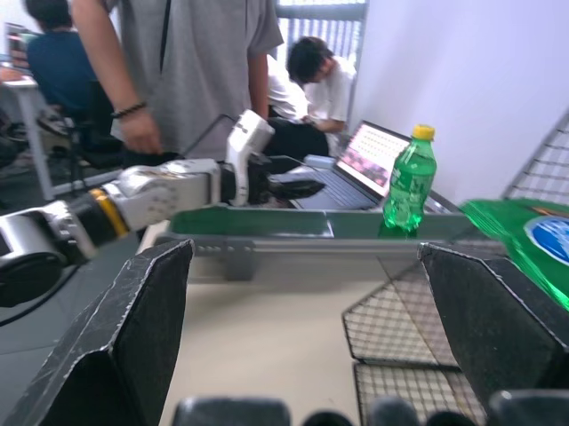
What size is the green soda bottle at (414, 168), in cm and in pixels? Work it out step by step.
Real span ≈ 15.4 cm
Edges: (400, 227), (425, 126)
Span in the image = √((425 - 400)² + (227 - 126)²) = 104 px
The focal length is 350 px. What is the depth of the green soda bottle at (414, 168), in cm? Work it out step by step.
Distance from the camera = focal length · real span / span in the image = 350 · 15.4 / 104 = 51.8 cm
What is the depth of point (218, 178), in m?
0.433
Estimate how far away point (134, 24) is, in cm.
84.7
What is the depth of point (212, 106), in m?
0.933
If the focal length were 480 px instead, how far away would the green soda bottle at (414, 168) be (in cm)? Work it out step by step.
Distance from the camera = focal length · real span / span in the image = 480 · 15.4 / 104 = 71.1 cm
